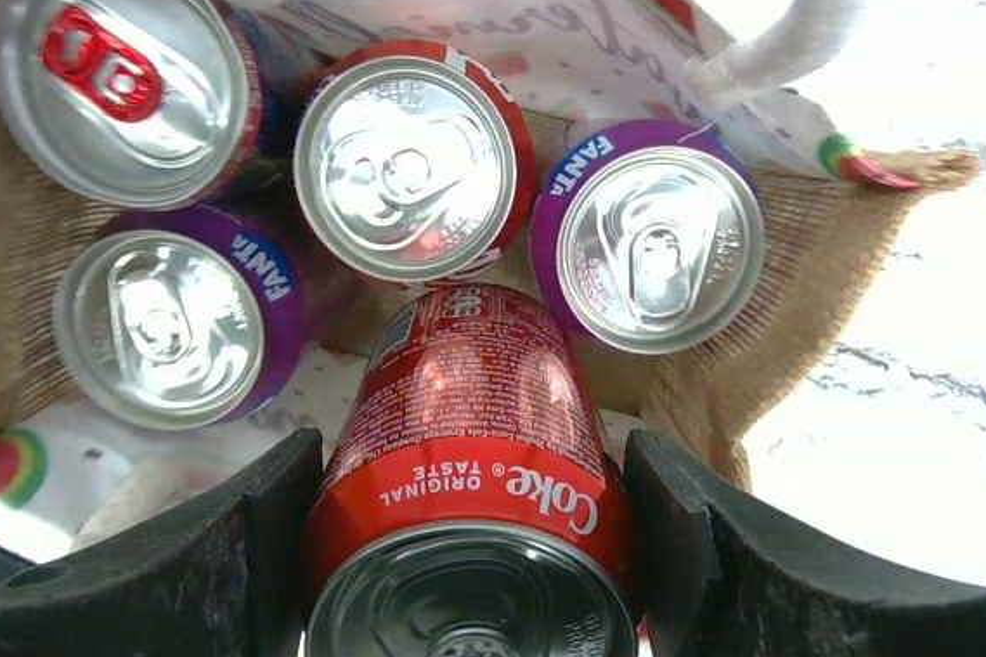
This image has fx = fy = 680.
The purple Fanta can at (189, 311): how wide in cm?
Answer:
Approx. 7.1 centimeters
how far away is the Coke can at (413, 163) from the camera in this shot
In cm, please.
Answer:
Approx. 16.6 centimeters
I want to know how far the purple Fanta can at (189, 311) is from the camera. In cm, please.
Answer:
Approx. 17.5 centimeters
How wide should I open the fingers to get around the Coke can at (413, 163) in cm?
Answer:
Approx. 5.8 centimeters
